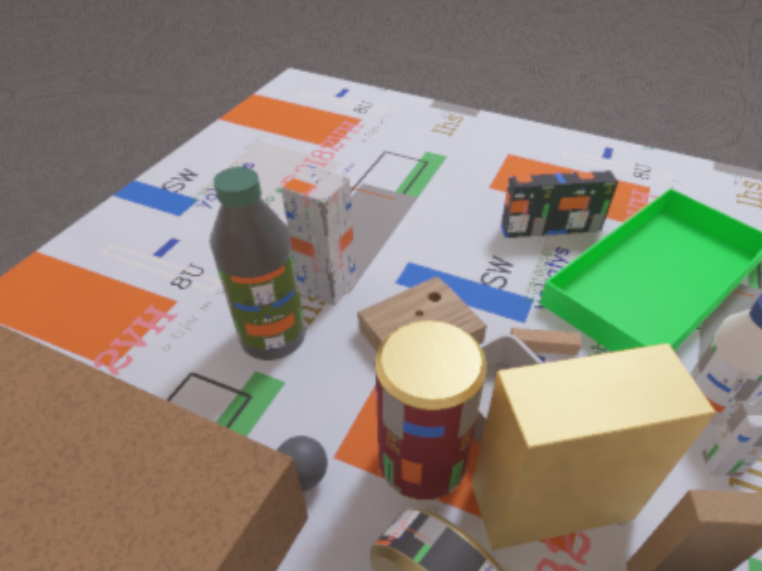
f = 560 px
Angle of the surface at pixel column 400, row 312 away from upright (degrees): 90
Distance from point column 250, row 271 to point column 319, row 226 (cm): 8.0
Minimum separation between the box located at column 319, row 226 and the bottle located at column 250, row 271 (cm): 2.7
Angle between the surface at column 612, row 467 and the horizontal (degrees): 90
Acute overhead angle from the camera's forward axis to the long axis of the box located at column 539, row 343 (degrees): 82
